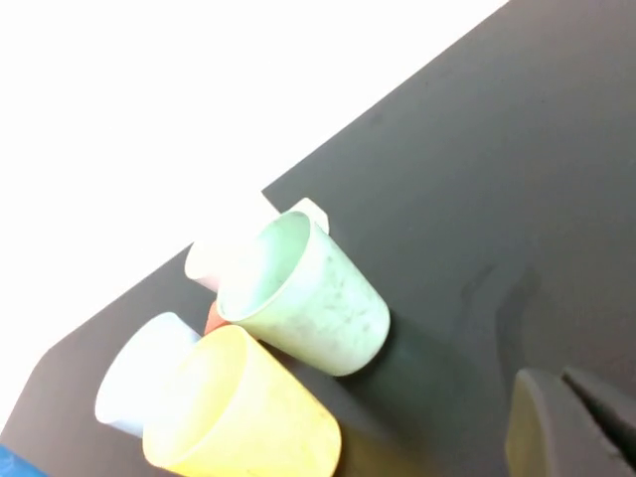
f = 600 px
Distance of the surface at <176, 246> from the lens?
A: 73 cm
B: 47 cm
C: 30 cm

A

Distance of the surface at <285, 172> from the lens?
A: 97 cm
B: 64 cm

B

Distance of the green cup near <309, 294> from the lens?
A: 32 cm
B: 60 cm

A

Distance of the surface at <590, 49> from the lens?
A: 25 cm
B: 41 cm
C: 10 cm
D: 16 cm

B

Distance of the surface at <183, 16> from the lens?
A: 30 cm
B: 56 cm

B

Distance of the surface at <175, 404> from the lens?
A: 45 cm
B: 31 cm

B

